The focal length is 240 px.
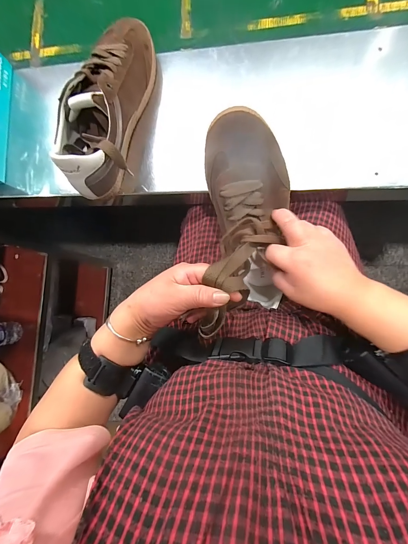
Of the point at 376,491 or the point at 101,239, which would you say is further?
the point at 101,239

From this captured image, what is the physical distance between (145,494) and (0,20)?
32.06 inches

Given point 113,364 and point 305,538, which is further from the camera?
point 113,364

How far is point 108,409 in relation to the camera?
0.280 metres

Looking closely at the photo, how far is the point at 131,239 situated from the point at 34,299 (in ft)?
2.357

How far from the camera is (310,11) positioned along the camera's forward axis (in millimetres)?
392

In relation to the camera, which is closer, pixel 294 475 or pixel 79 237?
pixel 294 475

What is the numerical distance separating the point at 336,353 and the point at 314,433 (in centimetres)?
12.4

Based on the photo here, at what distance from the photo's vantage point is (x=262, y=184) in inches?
11.18

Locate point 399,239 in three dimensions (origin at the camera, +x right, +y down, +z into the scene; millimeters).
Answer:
(776, -127, 965)

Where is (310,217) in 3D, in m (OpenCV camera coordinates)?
(0.158, -0.080, 0.360)

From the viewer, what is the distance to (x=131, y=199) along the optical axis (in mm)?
1256

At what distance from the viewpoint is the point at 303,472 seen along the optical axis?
16.1cm

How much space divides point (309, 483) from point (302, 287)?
0.165m

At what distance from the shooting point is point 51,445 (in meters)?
0.231

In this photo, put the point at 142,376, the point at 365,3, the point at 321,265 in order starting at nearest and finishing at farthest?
the point at 321,265
the point at 142,376
the point at 365,3

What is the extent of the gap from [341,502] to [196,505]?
0.087m

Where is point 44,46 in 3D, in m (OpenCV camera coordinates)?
(-0.300, -0.423, 0.456)

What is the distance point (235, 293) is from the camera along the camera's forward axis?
0.252m

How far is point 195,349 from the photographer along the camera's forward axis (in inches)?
12.30

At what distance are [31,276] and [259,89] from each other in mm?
758

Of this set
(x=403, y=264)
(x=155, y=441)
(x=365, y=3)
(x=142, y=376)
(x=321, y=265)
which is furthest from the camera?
(x=403, y=264)

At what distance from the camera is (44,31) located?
464 millimetres
